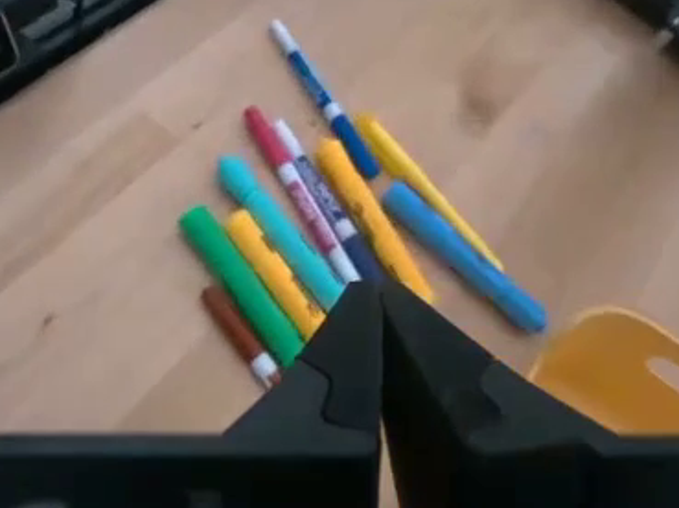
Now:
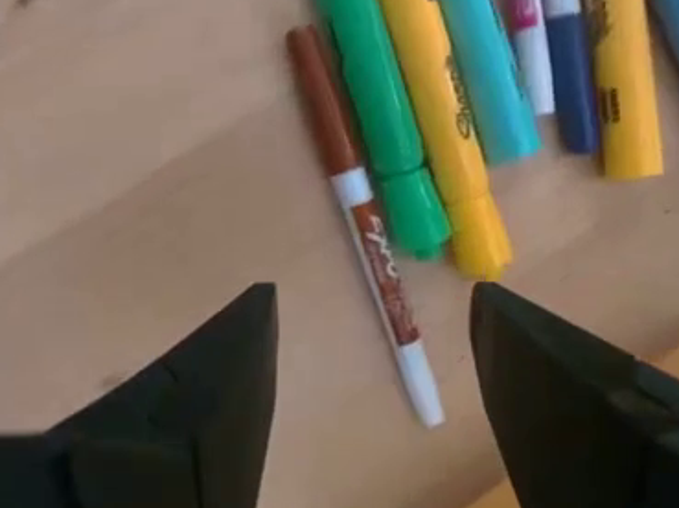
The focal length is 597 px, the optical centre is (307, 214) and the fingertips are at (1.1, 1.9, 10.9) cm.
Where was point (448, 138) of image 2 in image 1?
[306, 319]
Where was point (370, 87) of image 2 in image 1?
[256, 306]
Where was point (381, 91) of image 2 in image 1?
[263, 306]
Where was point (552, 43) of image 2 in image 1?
[349, 252]
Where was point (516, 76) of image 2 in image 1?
[334, 276]
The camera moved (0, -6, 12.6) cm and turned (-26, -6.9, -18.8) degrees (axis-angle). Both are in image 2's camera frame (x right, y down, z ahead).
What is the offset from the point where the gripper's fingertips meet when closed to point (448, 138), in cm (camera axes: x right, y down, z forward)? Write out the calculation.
In image 1: (306, 319)
Lens distortion: small
With the camera's turn undone = (306, 319) rotated by (26, 6.9, 18.8) degrees = (390, 53)
Parallax in y = 53 - 138 = -85 px
Pixels from centre = 53 - 214 = -161 px
Depth = (focal length · move down - pixels from centre · move ahead) / parallax = (597 · (-6) - (-161) · 12.6) / (-85) = (-3582 - (-2028.6)) / (-85) = -1553.4 / (-85) = 18.3 cm
Right of the camera = (x - centre x) · depth / focal length = (448 - 307) · 18.3 / 597 = 4.3 cm
Down from the camera = (y - centre y) · depth / focal length = (138 - 214) · 18.3 / 597 = -2.3 cm
Offset = (right, down, depth) - fingertips = (4.3, -2.3, 18.3) - (1.1, 1.9, 10.9) = (3.2, -4.2, 7.4) cm
Between the fingers? no
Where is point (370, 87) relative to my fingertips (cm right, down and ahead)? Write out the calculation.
In image 1: (256, 306)
Lens distortion: small
With the camera's turn undone = (256, 306) rotated by (26, 6.9, 18.8) degrees = (346, 23)
Parallax in y = 23 - 87 = -64 px
Pixels from centre = 23 - 214 = -191 px
Depth = (focal length · move down - pixels from centre · move ahead) / parallax = (597 · (-6) - (-191) · 12.6) / (-64) = (-3582 - (-2406.6)) / (-64) = -1175.4 / (-64) = 18.4 cm
Right of the camera = (x - centre x) · depth / focal length = (370 - 307) · 18.4 / 597 = 1.9 cm
Down from the camera = (y - centre y) · depth / focal length = (87 - 214) · 18.4 / 597 = -3.9 cm
Offset = (right, down, depth) - fingertips = (1.9, -3.9, 18.4) - (1.1, 1.9, 10.9) = (0.8, -5.8, 7.5) cm
Between the fingers? no
